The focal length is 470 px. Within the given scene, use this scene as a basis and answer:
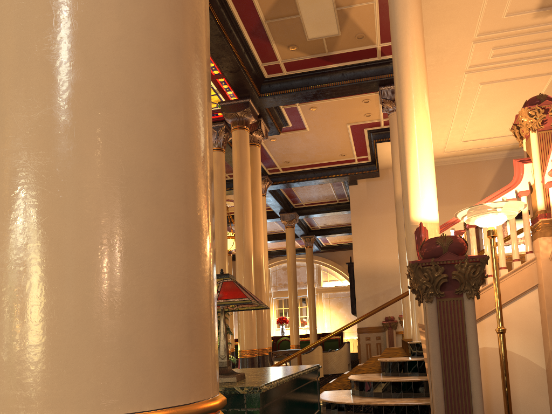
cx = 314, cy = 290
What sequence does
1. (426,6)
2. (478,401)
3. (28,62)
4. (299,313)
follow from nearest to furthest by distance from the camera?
(28,62), (478,401), (426,6), (299,313)

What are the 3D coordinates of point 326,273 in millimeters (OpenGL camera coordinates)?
(742, 947, -26222)

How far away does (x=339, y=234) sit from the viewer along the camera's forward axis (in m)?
21.8

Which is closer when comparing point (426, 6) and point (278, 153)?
point (426, 6)

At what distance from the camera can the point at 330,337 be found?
22.6 feet

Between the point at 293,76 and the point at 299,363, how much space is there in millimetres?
5694

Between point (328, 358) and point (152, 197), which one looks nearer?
point (152, 197)

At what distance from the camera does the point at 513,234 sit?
4648 millimetres

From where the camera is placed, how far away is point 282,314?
26474 mm

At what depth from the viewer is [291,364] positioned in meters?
12.6

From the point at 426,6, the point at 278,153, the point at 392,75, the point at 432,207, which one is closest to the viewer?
the point at 432,207

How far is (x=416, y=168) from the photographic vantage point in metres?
4.74

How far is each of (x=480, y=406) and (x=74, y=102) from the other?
2697 mm

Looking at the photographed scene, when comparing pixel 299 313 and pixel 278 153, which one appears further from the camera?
pixel 299 313

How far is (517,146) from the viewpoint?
13.8 meters

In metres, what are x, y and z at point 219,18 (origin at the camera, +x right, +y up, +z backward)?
(-1.49, 4.15, -7.15)

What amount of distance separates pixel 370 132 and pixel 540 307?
843 centimetres

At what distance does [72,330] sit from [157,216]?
0.55ft

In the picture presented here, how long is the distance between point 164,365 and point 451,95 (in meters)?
11.4

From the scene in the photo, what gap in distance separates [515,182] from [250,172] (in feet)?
19.7

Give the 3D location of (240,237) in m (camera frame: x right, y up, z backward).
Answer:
(-1.44, 1.04, -9.20)

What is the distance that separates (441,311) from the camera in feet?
9.40

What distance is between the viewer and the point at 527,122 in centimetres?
459
